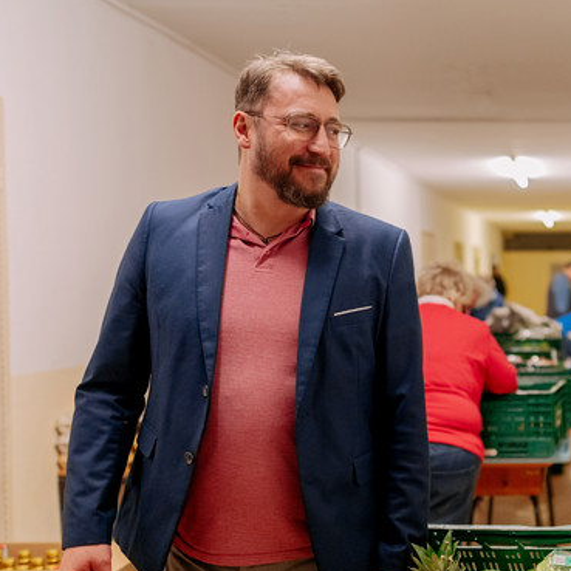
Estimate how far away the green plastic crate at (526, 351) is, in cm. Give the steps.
Edge pixels: (501, 347), (561, 347)
True size ≈ 35.1 cm
Size in the image = 561 - 501 = 60 px
Focal length ≈ 1020 px
Distance from the camera = focal length · true size / size in the image = 1020 · 35.1 / 60 = 596.7 cm
